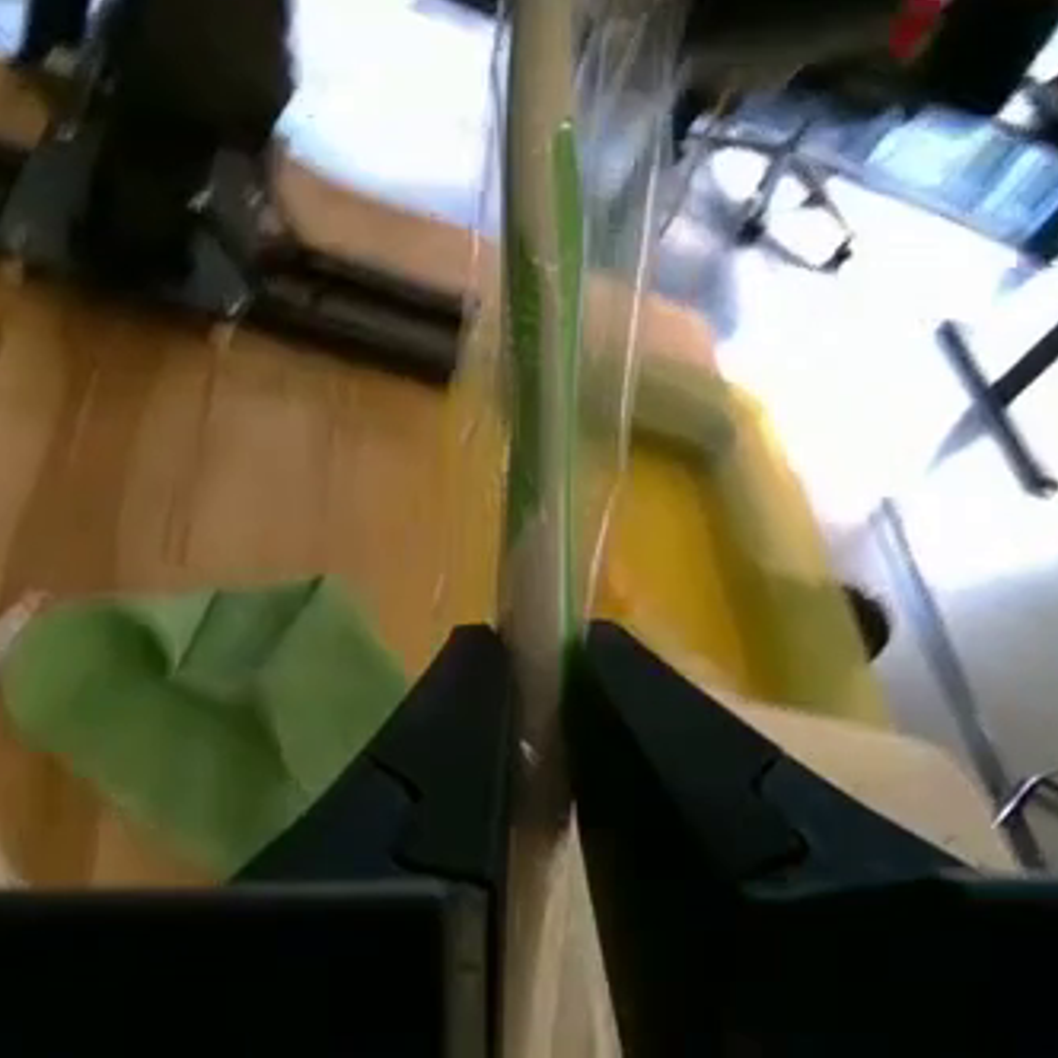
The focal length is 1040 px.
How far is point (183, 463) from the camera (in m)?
0.47
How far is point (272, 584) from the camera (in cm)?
44.3
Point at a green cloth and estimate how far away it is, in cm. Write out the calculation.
Position in the image: (208, 696)
Edge pixels: (109, 794), (274, 588)
Size in pixels = sqrt((274 - 109)**2 + (794 - 588)**2) = 264 px
True size ~ 10.6 cm
Depth = focal length * true size / size in pixels = 1040 * 10.6 / 264 = 41.8 cm
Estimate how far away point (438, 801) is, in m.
0.07
